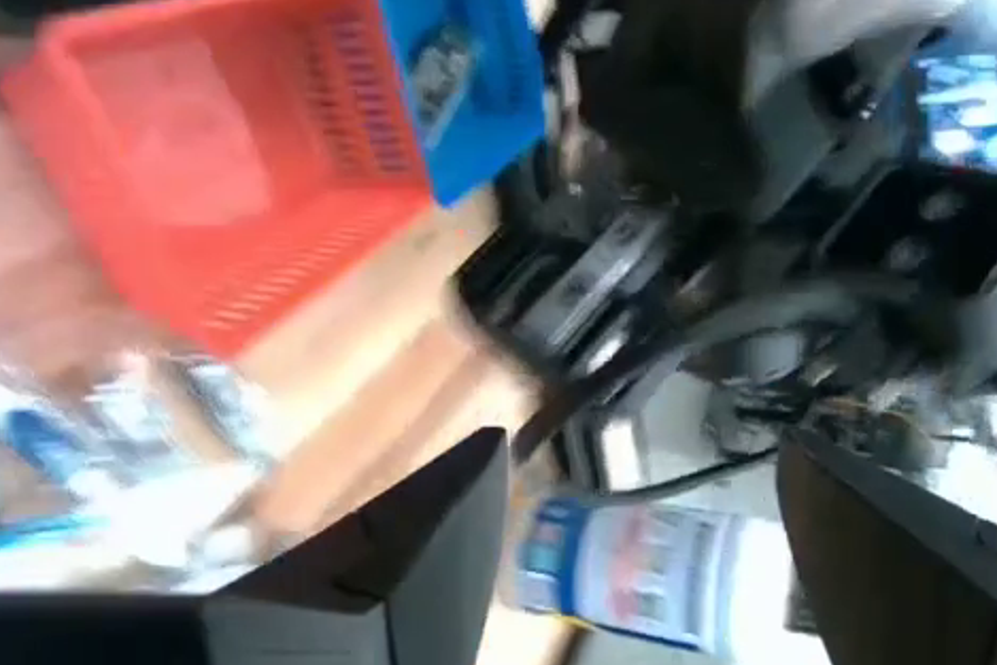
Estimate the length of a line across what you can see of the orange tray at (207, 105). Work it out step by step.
Real size ~ 14.6 cm
Edge pixels: (69, 207), (408, 118)
Size in the image = sqrt((408 - 69)**2 + (207 - 118)**2) = 350 px
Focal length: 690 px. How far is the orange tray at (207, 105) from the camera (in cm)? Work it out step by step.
Distance from the camera = focal length * real size / size in the image = 690 * 14.6 / 350 = 28.8 cm
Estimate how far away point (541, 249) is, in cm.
17.1
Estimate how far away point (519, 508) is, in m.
0.566
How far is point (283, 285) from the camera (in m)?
0.279
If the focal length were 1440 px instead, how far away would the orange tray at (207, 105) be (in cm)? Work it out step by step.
Distance from the camera = focal length * real size / size in the image = 1440 * 14.6 / 350 = 60.1 cm
